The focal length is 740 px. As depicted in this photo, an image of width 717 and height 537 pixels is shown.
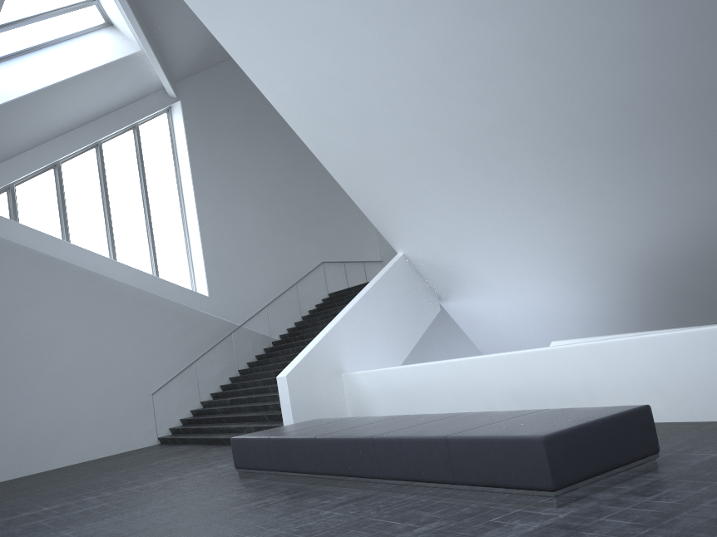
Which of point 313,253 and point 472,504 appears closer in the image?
point 472,504

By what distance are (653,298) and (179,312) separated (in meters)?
12.0

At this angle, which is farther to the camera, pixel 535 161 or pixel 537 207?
pixel 537 207

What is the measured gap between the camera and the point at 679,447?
295 inches

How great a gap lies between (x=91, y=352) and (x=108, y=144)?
591 centimetres

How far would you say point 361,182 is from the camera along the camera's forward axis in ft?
53.0

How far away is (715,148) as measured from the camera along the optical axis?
9.67 meters

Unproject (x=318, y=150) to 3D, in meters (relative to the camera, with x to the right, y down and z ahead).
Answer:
(-0.87, -2.54, 15.87)

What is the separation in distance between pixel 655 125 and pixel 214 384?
1418 centimetres

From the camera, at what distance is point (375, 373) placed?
14.0 meters

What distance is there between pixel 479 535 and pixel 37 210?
15695 millimetres

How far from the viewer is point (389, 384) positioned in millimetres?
13633

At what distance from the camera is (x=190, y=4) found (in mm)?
13310

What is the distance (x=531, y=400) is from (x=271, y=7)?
7.47 metres

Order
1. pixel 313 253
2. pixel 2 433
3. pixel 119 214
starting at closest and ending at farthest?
1. pixel 2 433
2. pixel 119 214
3. pixel 313 253

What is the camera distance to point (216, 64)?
2297 cm

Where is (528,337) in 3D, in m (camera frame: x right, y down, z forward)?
(4.37, 1.78, 19.08)

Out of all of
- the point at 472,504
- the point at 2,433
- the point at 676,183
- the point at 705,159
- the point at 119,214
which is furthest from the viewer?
the point at 119,214

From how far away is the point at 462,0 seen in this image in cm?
967

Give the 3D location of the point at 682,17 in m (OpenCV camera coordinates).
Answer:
(3.55, -2.76, 8.16)

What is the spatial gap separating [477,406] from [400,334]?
18.8ft

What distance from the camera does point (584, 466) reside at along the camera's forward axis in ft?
20.1

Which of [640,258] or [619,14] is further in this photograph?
[640,258]
